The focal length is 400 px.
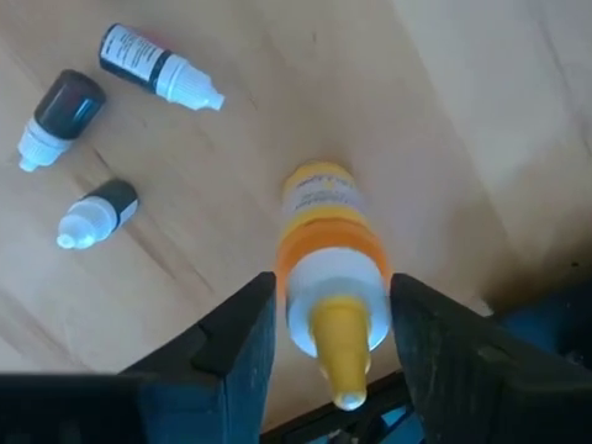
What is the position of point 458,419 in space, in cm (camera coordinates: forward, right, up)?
(6.8, 2.8, -3.4)

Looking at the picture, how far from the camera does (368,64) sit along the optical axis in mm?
164

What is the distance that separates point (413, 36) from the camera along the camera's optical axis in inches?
6.27

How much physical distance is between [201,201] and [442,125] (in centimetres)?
11.4

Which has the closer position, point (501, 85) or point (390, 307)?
point (390, 307)

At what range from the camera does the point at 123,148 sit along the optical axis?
0.589 ft

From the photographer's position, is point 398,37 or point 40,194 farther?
point 40,194

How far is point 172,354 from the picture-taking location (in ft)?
0.201

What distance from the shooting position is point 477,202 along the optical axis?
187 mm

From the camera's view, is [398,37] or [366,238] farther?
[398,37]

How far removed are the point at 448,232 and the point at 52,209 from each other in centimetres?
19.1

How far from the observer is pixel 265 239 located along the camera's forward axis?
0.645 feet

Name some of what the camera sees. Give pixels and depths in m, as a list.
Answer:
- orange bottle (322, 267): 0.102 m

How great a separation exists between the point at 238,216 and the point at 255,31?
8.1 centimetres

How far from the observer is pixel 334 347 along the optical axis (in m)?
0.089

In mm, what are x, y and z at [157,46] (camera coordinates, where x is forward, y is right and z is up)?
(152, -53, 67)

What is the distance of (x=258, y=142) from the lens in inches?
6.99

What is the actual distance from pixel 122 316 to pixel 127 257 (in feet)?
0.124
